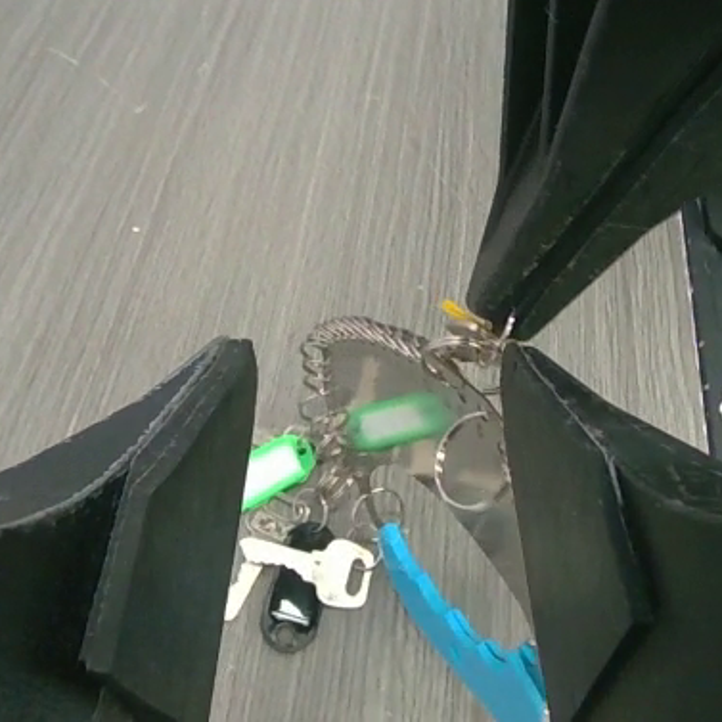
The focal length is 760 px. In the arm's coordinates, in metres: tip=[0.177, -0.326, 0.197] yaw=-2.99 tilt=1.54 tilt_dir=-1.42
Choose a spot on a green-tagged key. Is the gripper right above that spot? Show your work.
Green-tagged key: at (424, 416)
Where the gripper would land: (406, 581)
Gap right in the picture ≈ 0.009 m
Gap up in the picture ≈ 0.003 m
Picture right, in the arm's axes = (cos(yaw), sin(yaw)) = (cos(-2.99), sin(-2.99)) = (-0.989, -0.151)
Picture up, in the arm's axes = (-sin(yaw), cos(yaw)) = (0.151, -0.989)
Move = gap right · picture right + gap up · picture up = 0.009 · (-0.989, -0.151) + 0.003 · (0.151, -0.989) = (-0.008, -0.004) m
Target = tip + move = (0.177, -0.326) + (-0.008, -0.004) = (0.169, -0.330) m
Length of the move = √((-0.008)² + (-0.004)²) = 0.009 m
Lined up (within 0.02 m)? 0.009 < 0.02, so yes
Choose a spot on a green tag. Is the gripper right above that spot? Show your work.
Green tag: at (280, 464)
Where the gripper would land: (406, 581)
Gap right in the picture ≈ -0.048 m
Gap up in the picture ≈ 0.043 m
Picture right, in the arm's axes = (cos(yaw), sin(yaw)) = (cos(-2.99), sin(-2.99)) = (-0.989, -0.151)
Picture up, in the arm's axes = (-sin(yaw), cos(yaw)) = (0.151, -0.989)
Move = gap right · picture right + gap up · picture up = -0.048 · (-0.989, -0.151) + 0.043 · (0.151, -0.989) = (0.054, -0.035) m
Target = tip + move = (0.177, -0.326) + (0.054, -0.035) = (0.231, -0.361) m
Length of the move = √(0.054² + (-0.035)²) = 0.064 m
Lined up (within 0.02 m)? 0.064 ≥ 0.02, so no
